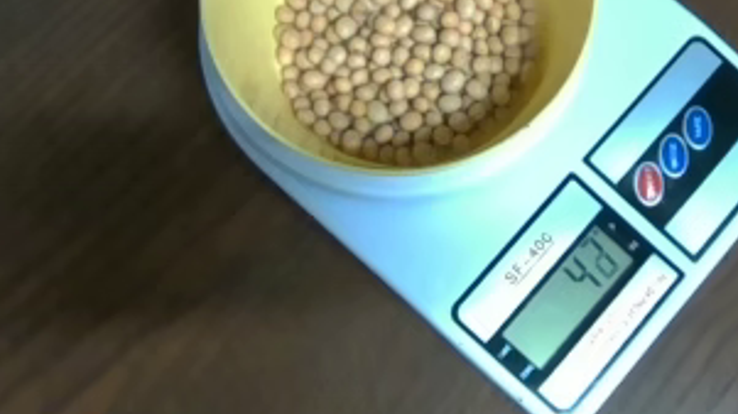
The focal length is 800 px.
**Question:** Where along the depth axis is the surface at column 33, row 282, counting from the camera, in centimeters? Round it.
**Answer:** Along the camera's viewing axis, the surface at column 33, row 282 is 32 centimeters out.

**Question:** Tell me how far into the scene the surface at column 25, row 260 sits, measured from the camera. I need it in centimeters. Round it.
**Answer:** The estimated depth of the surface at column 25, row 260 from the camera is 32 centimeters.

**Question:** Is the surface at column 324, row 263 less than 60 centimeters from the camera?
**Answer:** yes

**Question:** Do you think the surface at column 145, row 104 or the surface at column 663, row 165 is closer to the camera?
**Answer:** Depth-wise, of the surface at column 145, row 104 and the surface at column 663, row 165, the nearer is the surface at column 663, row 165.

**Question:** Judge whether the surface at column 449, row 1 lies more than 20 centimeters away from the camera.
**Answer:** yes

**Question:** Along the viewing direction, how far away is the surface at column 719, row 74, in centimeters? Round it.
**Answer:** The estimated depth of the surface at column 719, row 74 from the camera is 29 centimeters.

